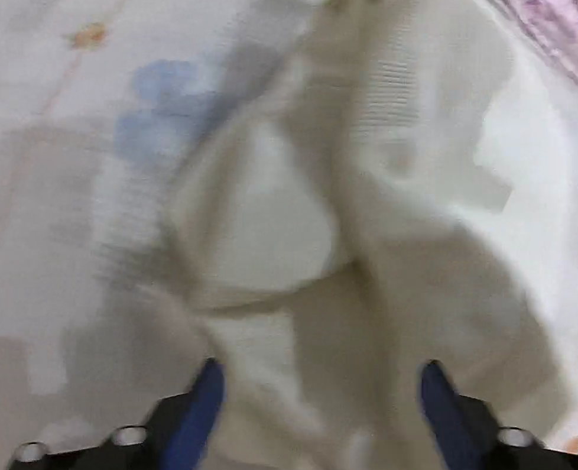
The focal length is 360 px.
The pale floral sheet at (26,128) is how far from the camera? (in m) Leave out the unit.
0.260

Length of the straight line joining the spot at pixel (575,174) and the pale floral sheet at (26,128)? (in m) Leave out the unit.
0.614

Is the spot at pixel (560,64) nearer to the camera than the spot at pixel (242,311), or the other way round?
spot at pixel (242,311)

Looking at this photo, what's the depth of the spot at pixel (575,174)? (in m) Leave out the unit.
0.352

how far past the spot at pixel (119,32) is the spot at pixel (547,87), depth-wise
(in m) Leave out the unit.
0.089

